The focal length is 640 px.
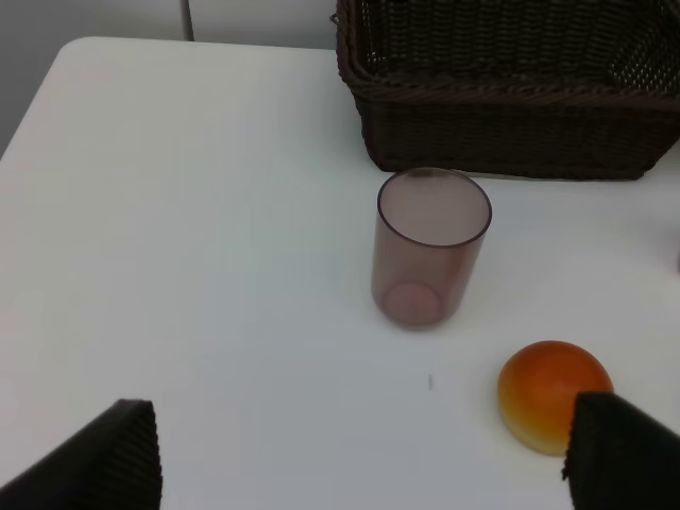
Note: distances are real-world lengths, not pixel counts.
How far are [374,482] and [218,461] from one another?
3.71 inches

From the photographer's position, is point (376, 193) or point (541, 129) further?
point (376, 193)

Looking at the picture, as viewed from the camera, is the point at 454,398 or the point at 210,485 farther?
the point at 454,398

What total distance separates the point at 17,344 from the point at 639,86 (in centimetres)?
55.2

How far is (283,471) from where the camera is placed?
388 mm

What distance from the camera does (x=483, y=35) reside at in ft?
2.055

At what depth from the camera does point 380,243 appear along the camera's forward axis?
40.8 centimetres

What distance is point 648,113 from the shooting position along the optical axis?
0.475 meters

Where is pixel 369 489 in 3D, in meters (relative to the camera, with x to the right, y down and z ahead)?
(0.018, 0.140, 0.384)

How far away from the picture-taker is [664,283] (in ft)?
1.630

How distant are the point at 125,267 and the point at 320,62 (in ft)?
1.019

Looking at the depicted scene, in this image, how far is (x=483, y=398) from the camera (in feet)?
1.398

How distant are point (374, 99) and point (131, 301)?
0.746ft

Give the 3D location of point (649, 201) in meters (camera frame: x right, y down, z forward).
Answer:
(0.264, -0.043, 0.555)

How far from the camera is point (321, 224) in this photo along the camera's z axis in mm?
521

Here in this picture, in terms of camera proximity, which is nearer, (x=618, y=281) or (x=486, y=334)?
(x=486, y=334)

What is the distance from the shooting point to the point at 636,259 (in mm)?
511

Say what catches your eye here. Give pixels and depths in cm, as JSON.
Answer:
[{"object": "purple cup", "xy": [427, 248], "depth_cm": 37.9}, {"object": "red-orange fruit", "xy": [553, 394], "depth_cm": 38.2}]
